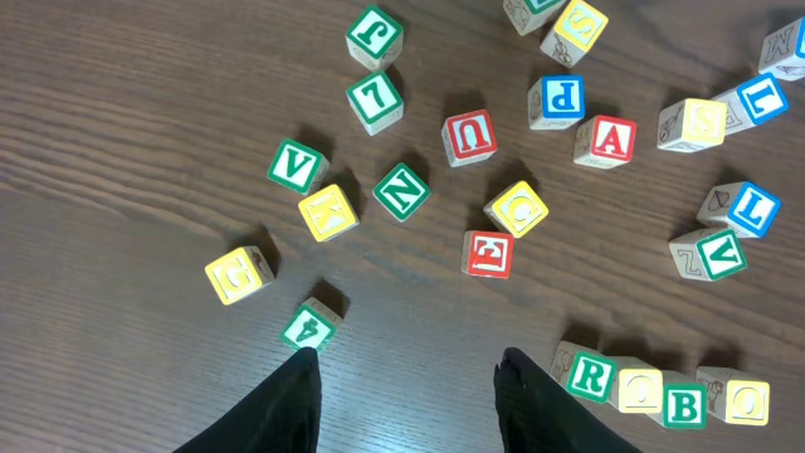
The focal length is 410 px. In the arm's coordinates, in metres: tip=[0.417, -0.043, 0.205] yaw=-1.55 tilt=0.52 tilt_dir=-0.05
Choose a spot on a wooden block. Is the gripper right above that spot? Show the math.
Wooden block: pixel (239, 272)
Going straight down, the gripper lands at: (391, 288)
Offset right in the picture ~ -0.102 m
Offset up in the picture ~ 0.012 m
Picture right, in the arm's axes = (cos(yaw), sin(yaw)) = (cos(-1.55), sin(-1.55)) = (0.021, -1.000)
Picture up, in the arm's axes = (-sin(yaw), cos(yaw)) = (1.000, 0.021)
Move = offset right * picture right + offset up * picture up = -0.102 * (0.021, -1.000) + 0.012 * (1.000, 0.021) = (0.010, 0.102) m
Goal = tip + move = (0.417, -0.043) + (0.010, 0.102) = (0.427, 0.059) m
Distance to move = sqrt(0.010**2 + 0.102**2) = 0.102 m
Lined up (within 0.02 m)? 0.102 >= 0.02, so no
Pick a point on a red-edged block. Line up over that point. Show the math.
Red-edged block: pixel (468, 132)
Going straight down, the gripper lands at: (391, 288)
Offset right in the picture ~ 0.051 m
Offset up in the picture ~ 0.110 m
Picture right, in the arm's axes = (cos(yaw), sin(yaw)) = (cos(-1.55), sin(-1.55)) = (0.021, -1.000)
Picture up, in the arm's axes = (-sin(yaw), cos(yaw)) = (1.000, 0.021)
Move = offset right * picture right + offset up * picture up = 0.051 * (0.021, -1.000) + 0.110 * (1.000, 0.021) = (0.111, -0.049) m
Goal = tip + move = (0.417, -0.043) + (0.111, -0.049) = (0.528, -0.092) m
Distance to move = sqrt(0.111**2 + (-0.049)**2) = 0.121 m
Lined up already (within 0.02 m)? 0.121 >= 0.02, so no
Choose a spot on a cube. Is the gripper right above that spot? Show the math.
Cube: pixel (738, 208)
Going straight down, the gripper lands at: (391, 288)
Offset right in the picture ~ 0.242 m
Offset up in the picture ~ 0.061 m
Picture right, in the arm's axes = (cos(yaw), sin(yaw)) = (cos(-1.55), sin(-1.55)) = (0.021, -1.000)
Picture up, in the arm's axes = (-sin(yaw), cos(yaw)) = (1.000, 0.021)
Move = offset right * picture right + offset up * picture up = 0.242 * (0.021, -1.000) + 0.061 * (1.000, 0.021) = (0.066, -0.241) m
Goal = tip + move = (0.417, -0.043) + (0.066, -0.241) = (0.483, -0.284) m
Distance to move = sqrt(0.066**2 + (-0.241)**2) = 0.250 m
Lined up (within 0.02 m)? 0.250 >= 0.02, so no
